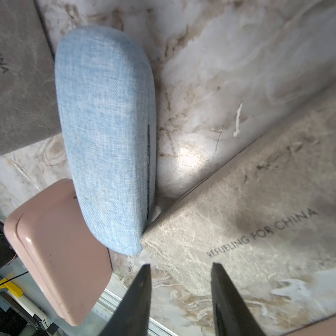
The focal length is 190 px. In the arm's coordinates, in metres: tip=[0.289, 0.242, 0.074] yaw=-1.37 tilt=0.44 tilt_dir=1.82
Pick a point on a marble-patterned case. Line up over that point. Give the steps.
Marble-patterned case: pixel (296, 189)
Spot straight below the gripper: (200, 238)
Offset right in the picture ~ 0.040 m
Offset up in the picture ~ 0.045 m
Picture right, in the arm's axes = (cos(yaw), sin(yaw)) = (cos(-1.37), sin(-1.37)) = (0.199, -0.980)
Picture up, in the arm's axes = (-sin(yaw), cos(yaw)) = (0.980, 0.199)
Move = offset right * picture right + offset up * picture up = 0.040 * (0.199, -0.980) + 0.045 * (0.980, 0.199) = (0.052, -0.030) m
Goal = tip + move = (0.289, 0.242) + (0.052, -0.030) = (0.341, 0.212) m
Length of the move = sqrt(0.052**2 + (-0.030)**2) = 0.060 m
Lined up before the move (within 0.02 m)? 0.060 >= 0.02, so no
